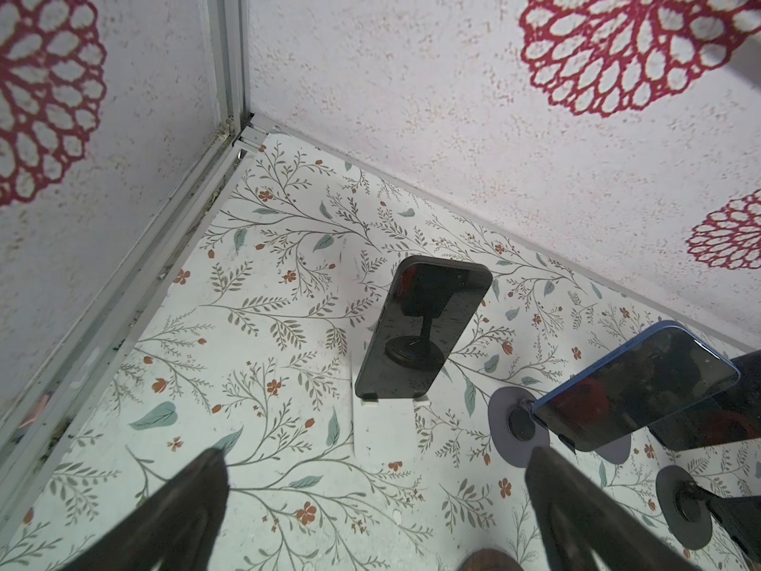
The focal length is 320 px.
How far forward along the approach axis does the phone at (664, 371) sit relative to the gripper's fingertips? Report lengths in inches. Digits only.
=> 5.3
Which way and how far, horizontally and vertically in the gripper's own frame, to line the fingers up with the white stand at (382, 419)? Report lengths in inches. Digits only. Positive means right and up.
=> [-0.2, -6.6]
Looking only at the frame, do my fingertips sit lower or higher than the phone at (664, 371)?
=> lower
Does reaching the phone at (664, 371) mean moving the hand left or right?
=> right
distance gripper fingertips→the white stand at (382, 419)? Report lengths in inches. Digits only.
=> 9.2
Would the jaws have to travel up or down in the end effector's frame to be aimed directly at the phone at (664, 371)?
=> down
